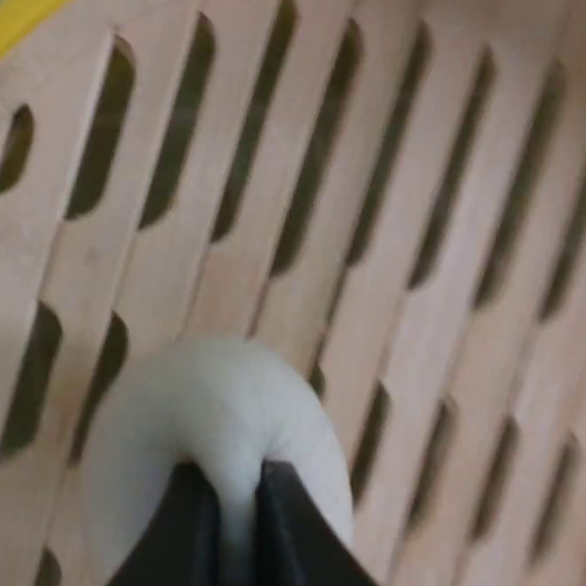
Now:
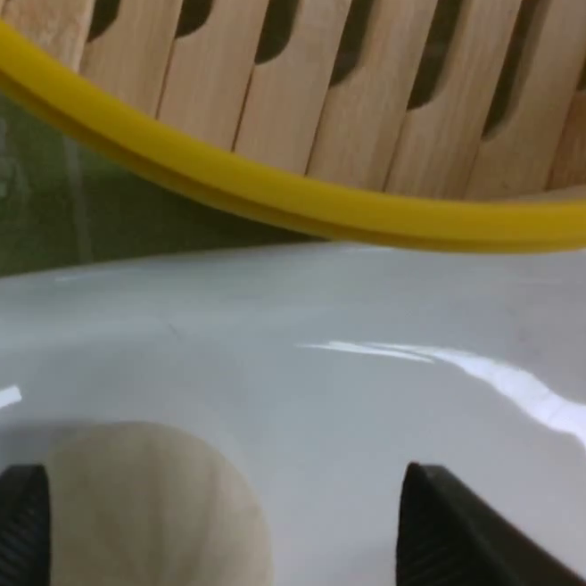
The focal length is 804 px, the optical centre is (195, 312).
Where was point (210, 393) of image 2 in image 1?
out of view
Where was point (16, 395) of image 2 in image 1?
out of view
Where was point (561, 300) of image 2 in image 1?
out of view
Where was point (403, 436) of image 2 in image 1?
out of view
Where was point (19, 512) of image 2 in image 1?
on the gripper
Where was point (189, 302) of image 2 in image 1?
out of view
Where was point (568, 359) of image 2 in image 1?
out of view
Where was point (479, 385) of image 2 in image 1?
out of view
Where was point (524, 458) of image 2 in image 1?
out of view
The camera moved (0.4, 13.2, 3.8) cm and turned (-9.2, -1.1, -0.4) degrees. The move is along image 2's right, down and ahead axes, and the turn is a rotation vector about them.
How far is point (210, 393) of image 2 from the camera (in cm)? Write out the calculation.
In image 1: out of view, so can't triangulate
Depth by eye ≈ 16.3 cm
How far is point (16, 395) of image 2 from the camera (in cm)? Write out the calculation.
In image 1: out of view, so can't triangulate
Depth by eye ≈ 15.9 cm
